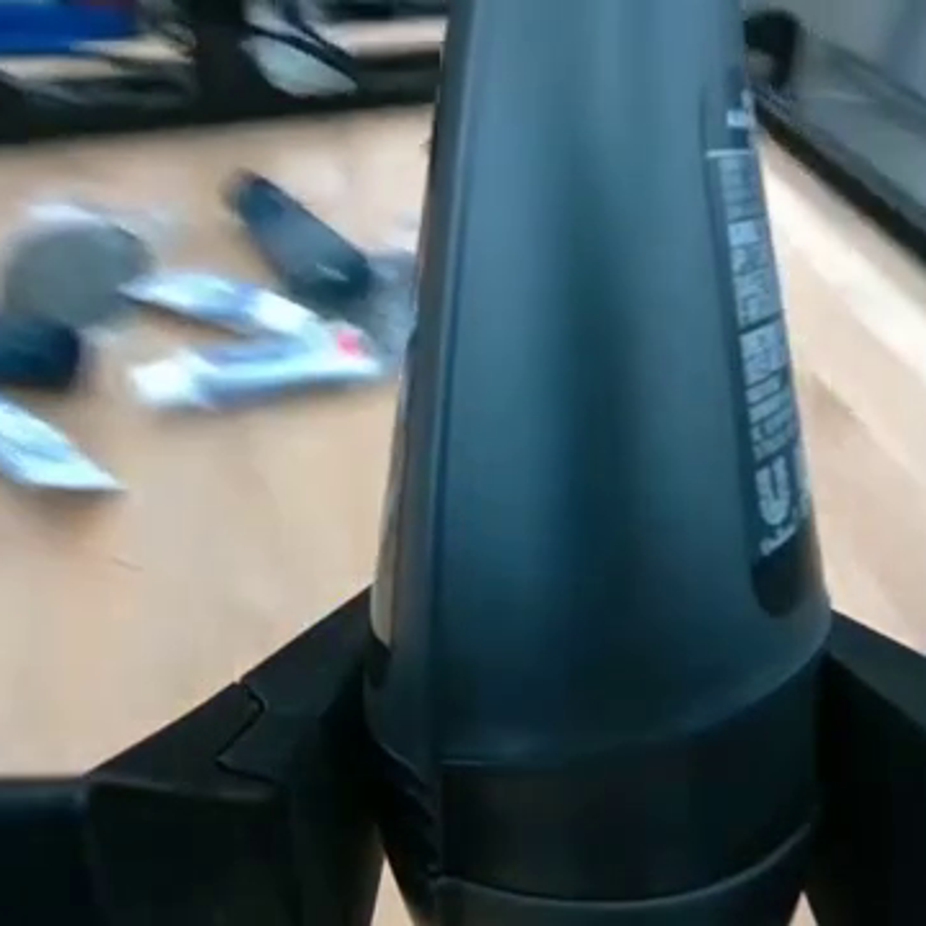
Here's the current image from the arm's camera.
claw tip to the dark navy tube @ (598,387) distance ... 50 mm
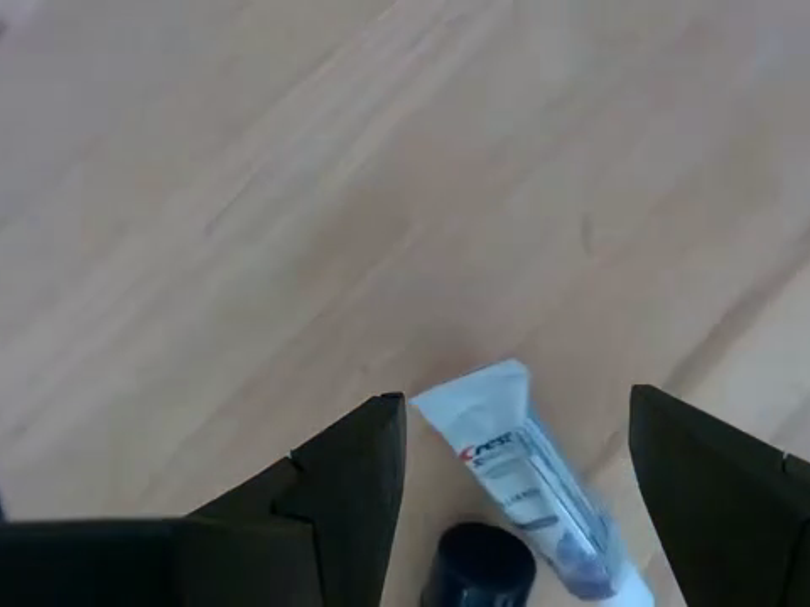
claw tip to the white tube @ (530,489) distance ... 51 mm
